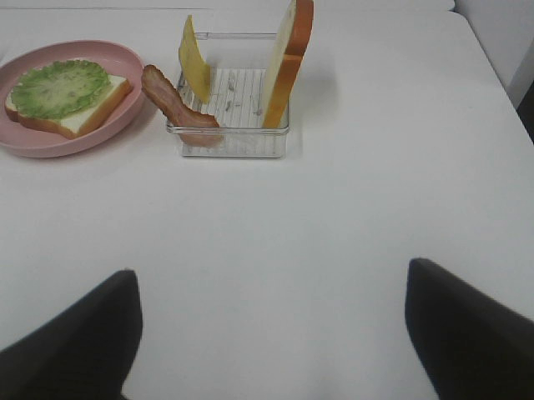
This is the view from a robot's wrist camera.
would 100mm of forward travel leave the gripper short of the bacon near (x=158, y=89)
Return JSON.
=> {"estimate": true}
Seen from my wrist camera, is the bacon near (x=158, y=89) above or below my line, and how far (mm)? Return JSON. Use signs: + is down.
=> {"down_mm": -10}
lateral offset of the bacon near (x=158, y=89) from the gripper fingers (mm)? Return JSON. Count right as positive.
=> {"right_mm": -105}
